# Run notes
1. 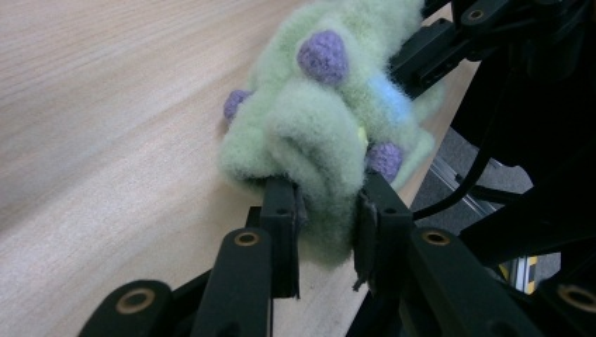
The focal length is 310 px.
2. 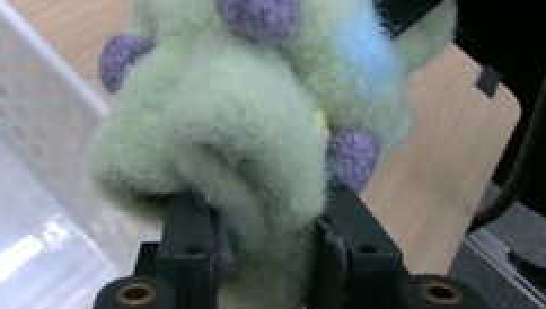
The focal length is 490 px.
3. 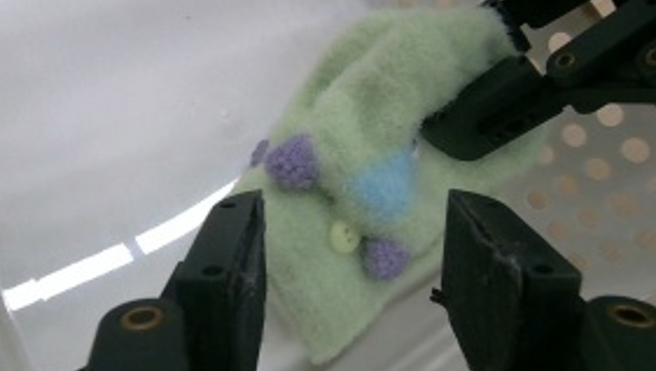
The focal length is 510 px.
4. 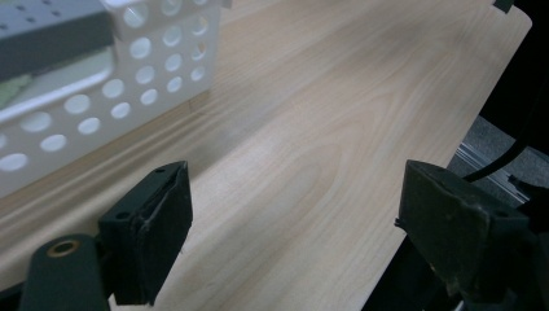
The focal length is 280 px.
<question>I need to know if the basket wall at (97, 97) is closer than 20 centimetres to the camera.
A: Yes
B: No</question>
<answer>A</answer>
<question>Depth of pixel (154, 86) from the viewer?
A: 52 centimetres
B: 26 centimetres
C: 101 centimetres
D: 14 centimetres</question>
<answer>D</answer>
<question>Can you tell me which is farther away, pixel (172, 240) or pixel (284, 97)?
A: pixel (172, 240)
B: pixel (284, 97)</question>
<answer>B</answer>
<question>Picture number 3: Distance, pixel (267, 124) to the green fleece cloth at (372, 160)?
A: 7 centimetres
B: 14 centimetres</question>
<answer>A</answer>
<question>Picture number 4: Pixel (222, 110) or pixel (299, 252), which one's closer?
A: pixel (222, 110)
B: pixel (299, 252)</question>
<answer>B</answer>
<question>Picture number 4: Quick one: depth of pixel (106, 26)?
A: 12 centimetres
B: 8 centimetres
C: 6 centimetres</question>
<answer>B</answer>
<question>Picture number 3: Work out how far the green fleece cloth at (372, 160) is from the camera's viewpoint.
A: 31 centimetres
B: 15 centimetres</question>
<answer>B</answer>
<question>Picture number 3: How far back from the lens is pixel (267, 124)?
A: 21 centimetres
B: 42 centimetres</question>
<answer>A</answer>
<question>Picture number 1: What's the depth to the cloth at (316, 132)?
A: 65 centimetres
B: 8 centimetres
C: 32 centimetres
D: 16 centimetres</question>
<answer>B</answer>
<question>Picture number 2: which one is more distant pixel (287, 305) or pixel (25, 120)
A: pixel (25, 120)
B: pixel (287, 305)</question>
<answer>A</answer>
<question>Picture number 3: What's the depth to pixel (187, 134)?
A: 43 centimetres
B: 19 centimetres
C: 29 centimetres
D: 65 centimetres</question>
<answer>B</answer>
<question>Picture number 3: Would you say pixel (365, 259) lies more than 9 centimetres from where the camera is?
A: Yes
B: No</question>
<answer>A</answer>
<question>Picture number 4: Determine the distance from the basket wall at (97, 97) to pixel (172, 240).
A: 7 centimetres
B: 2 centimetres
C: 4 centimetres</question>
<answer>A</answer>
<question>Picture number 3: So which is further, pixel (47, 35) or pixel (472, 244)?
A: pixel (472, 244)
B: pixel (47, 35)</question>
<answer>B</answer>
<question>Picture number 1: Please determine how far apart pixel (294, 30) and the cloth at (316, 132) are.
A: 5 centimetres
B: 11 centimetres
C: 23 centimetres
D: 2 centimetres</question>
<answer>A</answer>
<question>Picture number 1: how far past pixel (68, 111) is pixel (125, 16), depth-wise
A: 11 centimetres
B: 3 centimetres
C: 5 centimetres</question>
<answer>B</answer>
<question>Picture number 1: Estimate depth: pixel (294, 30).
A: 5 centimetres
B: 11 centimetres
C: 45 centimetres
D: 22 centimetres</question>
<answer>B</answer>
